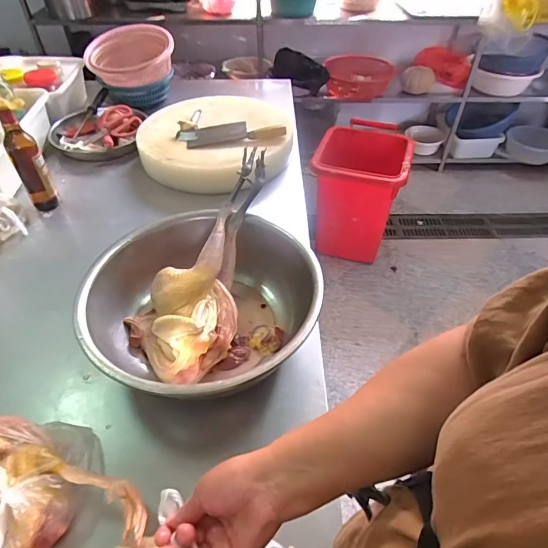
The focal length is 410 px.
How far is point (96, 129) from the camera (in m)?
1.20
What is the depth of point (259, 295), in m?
0.63
